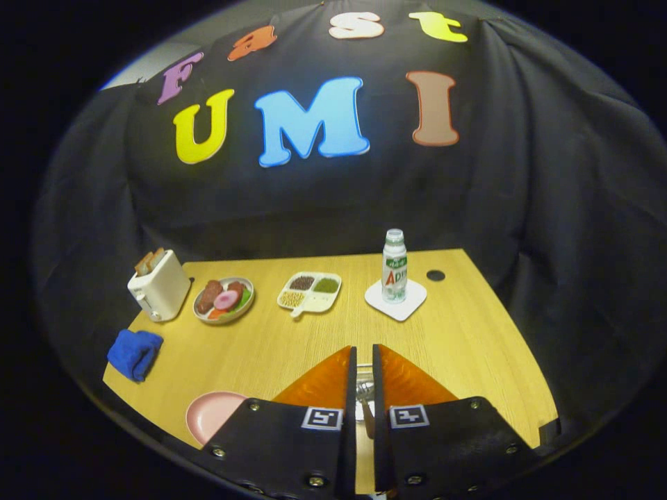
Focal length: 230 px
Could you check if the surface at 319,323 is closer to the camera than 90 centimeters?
Yes
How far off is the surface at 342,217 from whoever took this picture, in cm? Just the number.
72.4
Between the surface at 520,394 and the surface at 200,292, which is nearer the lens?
surface at 520,394
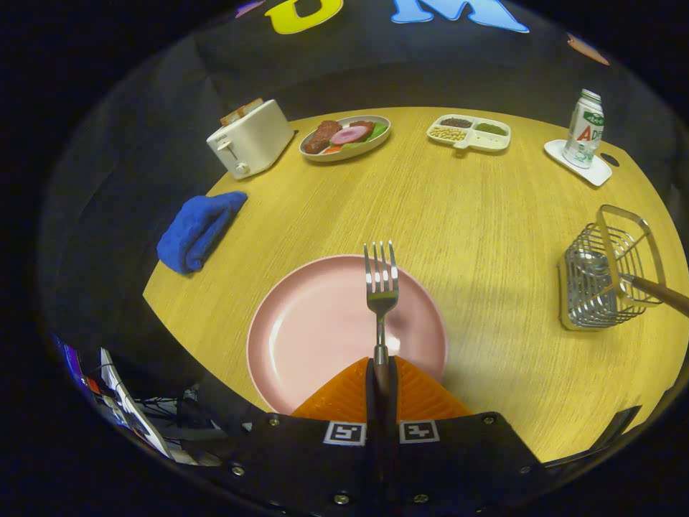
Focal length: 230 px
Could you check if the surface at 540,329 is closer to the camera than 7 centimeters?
No
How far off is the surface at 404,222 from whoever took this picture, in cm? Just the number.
27.2
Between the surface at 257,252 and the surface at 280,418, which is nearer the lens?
surface at 280,418
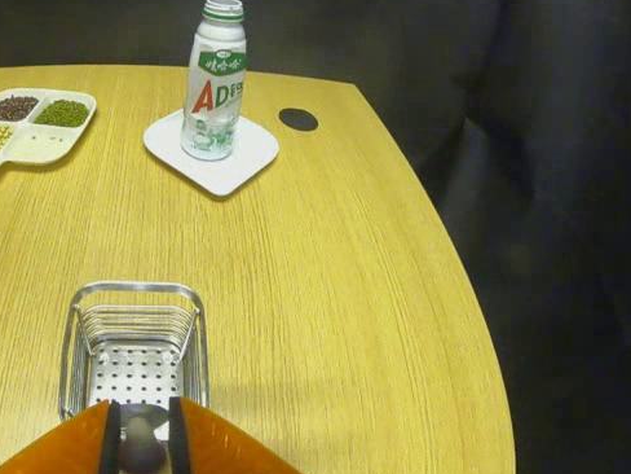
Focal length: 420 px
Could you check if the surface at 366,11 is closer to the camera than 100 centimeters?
Yes
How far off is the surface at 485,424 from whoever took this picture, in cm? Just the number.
31.0
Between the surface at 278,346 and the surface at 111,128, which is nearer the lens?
surface at 278,346
